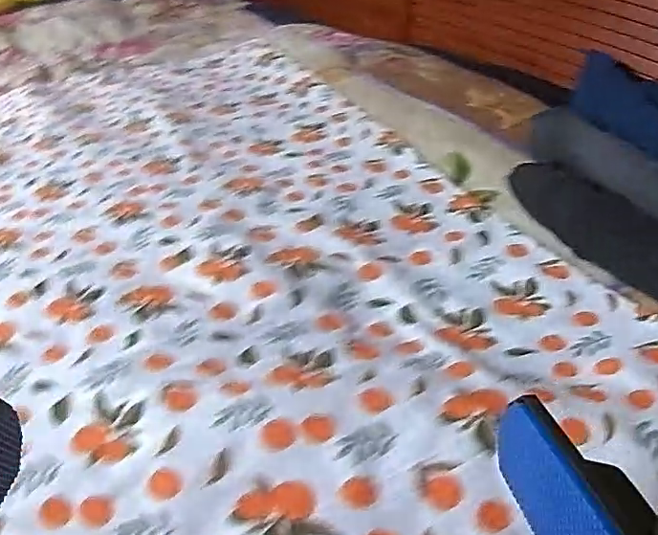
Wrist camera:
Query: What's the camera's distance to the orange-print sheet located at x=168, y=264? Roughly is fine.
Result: 53 centimetres
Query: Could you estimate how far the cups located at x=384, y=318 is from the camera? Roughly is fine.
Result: No cups in view
